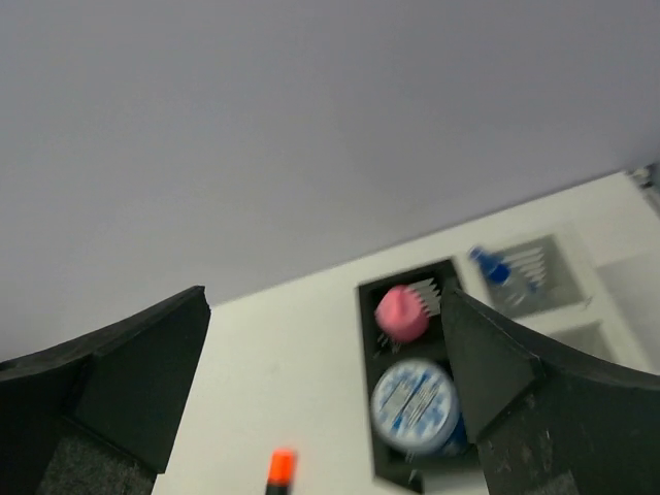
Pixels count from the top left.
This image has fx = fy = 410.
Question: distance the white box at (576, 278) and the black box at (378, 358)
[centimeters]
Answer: approx. 18.5 cm

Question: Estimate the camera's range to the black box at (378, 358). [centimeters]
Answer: approx. 37.7 cm

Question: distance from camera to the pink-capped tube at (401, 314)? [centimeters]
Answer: approx. 36.7 cm

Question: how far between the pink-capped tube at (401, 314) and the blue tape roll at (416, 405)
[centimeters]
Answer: approx. 8.6 cm

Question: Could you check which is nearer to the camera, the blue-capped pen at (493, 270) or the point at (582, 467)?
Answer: the point at (582, 467)

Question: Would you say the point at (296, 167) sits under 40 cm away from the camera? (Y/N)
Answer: N

